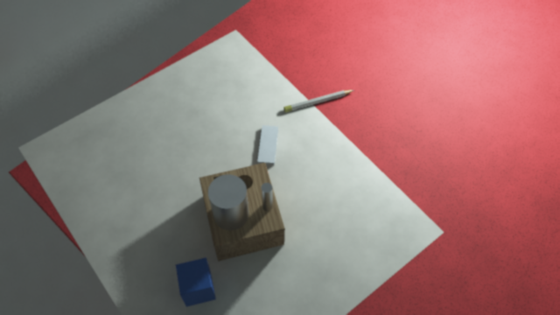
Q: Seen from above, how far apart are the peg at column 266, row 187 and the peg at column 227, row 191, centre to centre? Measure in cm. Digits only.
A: 5
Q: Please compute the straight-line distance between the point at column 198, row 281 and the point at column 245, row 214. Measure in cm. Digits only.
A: 11
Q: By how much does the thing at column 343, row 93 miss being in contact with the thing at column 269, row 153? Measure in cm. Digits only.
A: 3
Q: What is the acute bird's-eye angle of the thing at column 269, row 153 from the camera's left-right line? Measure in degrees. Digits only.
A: 85
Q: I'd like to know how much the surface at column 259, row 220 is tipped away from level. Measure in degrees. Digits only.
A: 0
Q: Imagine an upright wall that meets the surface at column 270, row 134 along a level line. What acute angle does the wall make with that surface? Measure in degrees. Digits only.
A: 90
